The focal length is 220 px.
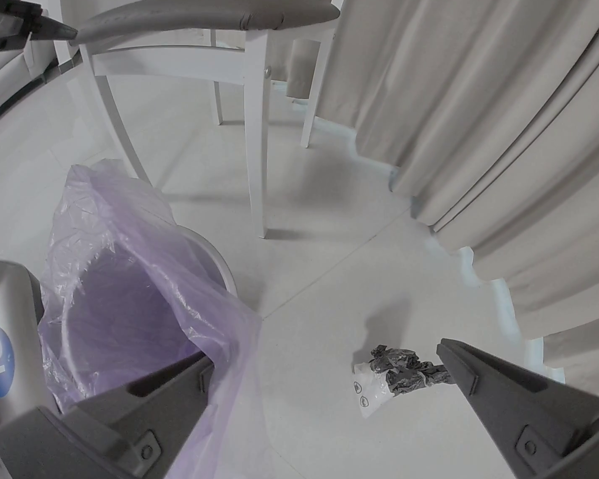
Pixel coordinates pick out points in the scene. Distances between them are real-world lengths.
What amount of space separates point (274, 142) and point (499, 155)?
0.66 meters

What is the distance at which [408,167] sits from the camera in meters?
0.56

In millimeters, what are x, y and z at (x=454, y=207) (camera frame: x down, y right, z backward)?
(-85, 405, -480)

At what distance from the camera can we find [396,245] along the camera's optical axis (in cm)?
56.3

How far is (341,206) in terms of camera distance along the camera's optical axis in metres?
0.61

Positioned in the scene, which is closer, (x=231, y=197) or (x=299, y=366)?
(x=299, y=366)

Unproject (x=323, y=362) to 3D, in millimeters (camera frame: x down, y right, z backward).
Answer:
(250, 43, -409)

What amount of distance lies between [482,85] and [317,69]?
0.40 m

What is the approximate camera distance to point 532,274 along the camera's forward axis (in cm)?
40.5

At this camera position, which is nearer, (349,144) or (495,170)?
(495,170)

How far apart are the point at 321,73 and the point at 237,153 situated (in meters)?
0.35

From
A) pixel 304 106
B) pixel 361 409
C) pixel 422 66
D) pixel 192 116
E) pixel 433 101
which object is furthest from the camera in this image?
pixel 304 106

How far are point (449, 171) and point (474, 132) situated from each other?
11.6cm

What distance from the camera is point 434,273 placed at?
20.98 inches

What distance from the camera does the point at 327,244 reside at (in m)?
0.54

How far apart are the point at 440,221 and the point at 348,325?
391 millimetres

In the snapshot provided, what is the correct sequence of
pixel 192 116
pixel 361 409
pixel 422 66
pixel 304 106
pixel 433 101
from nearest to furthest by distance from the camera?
1. pixel 361 409
2. pixel 422 66
3. pixel 433 101
4. pixel 192 116
5. pixel 304 106

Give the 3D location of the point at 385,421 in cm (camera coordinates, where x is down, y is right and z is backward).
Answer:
(38.4, 16.6, -34.8)

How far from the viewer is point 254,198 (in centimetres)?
40.7

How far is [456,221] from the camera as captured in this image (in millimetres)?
484

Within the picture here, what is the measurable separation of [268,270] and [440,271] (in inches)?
18.63

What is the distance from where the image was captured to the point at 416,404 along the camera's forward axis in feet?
1.20

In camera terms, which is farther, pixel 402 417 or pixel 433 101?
pixel 433 101
